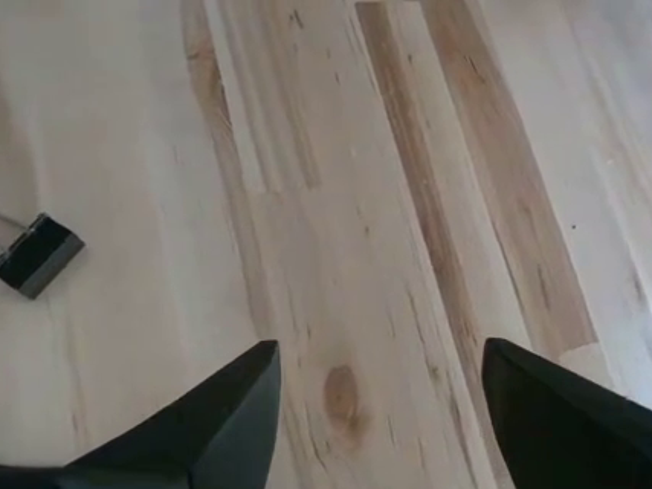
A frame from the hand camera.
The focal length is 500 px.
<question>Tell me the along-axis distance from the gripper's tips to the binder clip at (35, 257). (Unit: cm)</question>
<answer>Measured along the approach axis, the fingertips are short of the binder clip at (35, 257) by 9.9 cm.</answer>
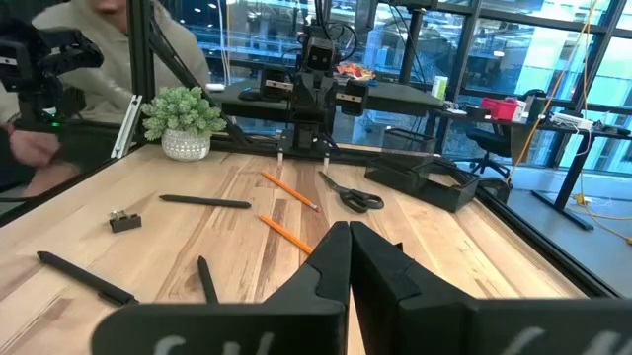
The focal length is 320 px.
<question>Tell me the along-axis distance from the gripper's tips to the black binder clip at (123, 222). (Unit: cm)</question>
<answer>Measured along the approach axis, the fingertips are short of the black binder clip at (123, 222) by 26.0 cm.</answer>
